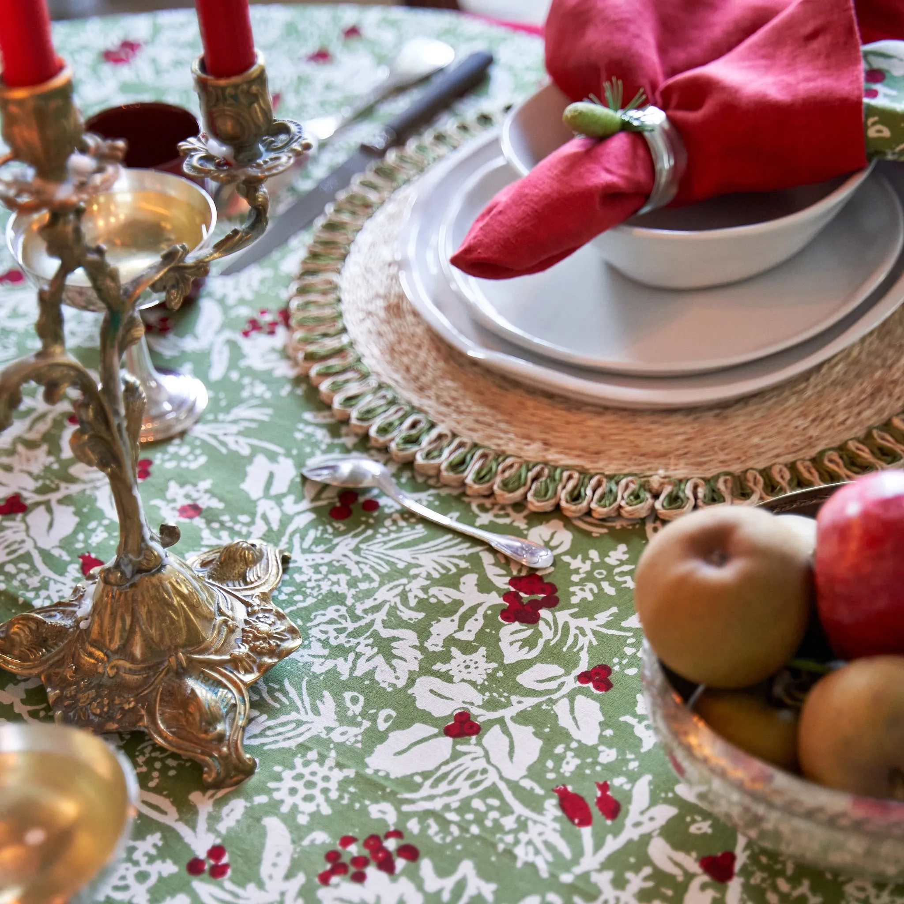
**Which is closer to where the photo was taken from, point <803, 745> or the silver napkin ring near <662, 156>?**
Point <803, 745>.

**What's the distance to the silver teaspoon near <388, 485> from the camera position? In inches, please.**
29.2 in.

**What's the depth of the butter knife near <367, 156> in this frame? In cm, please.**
94.3 cm.

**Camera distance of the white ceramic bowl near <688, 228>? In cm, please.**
80.3 cm.

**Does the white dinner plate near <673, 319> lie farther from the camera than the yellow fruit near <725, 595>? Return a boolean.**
True

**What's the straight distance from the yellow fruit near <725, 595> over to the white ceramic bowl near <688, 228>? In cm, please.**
28.6 cm.

